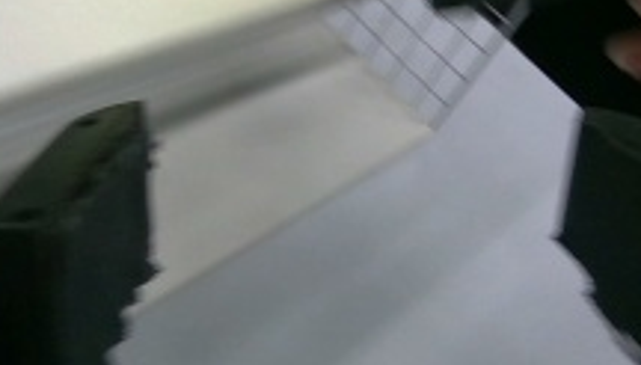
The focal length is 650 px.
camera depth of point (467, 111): 50.3 centimeters
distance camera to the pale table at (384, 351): 36.2 centimeters
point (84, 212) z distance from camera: 7.3 centimeters
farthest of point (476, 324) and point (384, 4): point (384, 4)
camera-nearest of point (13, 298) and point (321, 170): point (13, 298)
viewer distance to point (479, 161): 47.6 centimeters
